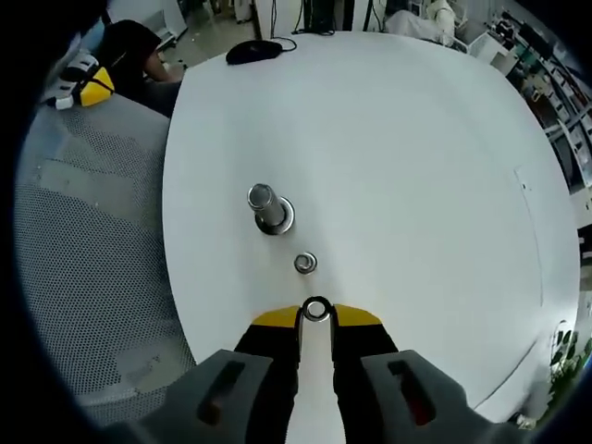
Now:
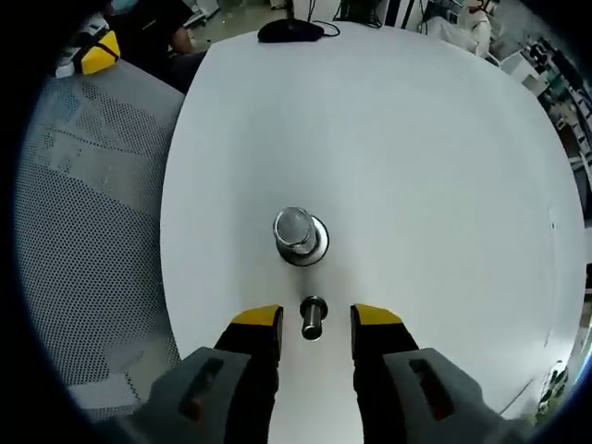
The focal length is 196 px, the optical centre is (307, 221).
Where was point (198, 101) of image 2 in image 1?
[182, 123]
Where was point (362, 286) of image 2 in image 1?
[329, 250]
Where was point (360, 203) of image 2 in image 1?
[319, 184]
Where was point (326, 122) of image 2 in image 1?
[288, 127]
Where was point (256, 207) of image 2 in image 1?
[239, 200]
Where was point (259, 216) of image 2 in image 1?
[242, 207]
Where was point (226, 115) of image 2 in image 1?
[207, 132]
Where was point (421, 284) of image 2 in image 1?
[383, 244]
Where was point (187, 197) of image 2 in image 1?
[183, 201]
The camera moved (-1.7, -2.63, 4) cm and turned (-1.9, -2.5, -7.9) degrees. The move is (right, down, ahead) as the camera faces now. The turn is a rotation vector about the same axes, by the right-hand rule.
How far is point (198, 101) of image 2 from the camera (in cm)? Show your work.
Same point in image 1: (182, 123)
Lens distortion: too large to triangulate
Depth by eye ≈ 19.9 cm
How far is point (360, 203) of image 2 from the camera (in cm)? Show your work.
Same point in image 1: (319, 184)
Lens distortion: small
With the camera's turn undone = (319, 184) rotated by (1.9, 2.5, 7.9) degrees = (333, 180)
Parallax in x = 333 − 360 = -27 px
Pixels from centre = 333 − 307 = 26 px
Depth = (focal length × move right − pixels from centre × move ahead) / parallax = (196 × (-1.7) − 26 × 4) / (-27) = (-333.2 − 104) / (-27) = -437.2 / (-27) = 16.2 cm
